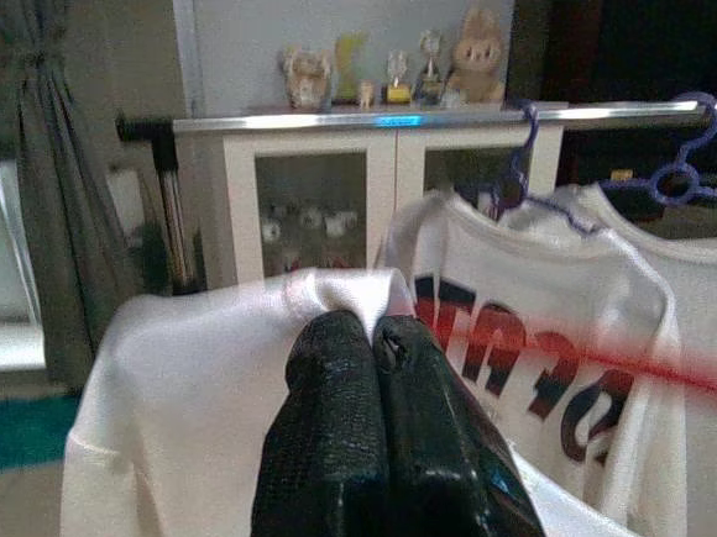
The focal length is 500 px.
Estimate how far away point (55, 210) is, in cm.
115.0
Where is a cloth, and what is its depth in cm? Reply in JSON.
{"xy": [550, 394], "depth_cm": 51.2}
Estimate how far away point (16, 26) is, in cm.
107.4
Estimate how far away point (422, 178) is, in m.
1.008
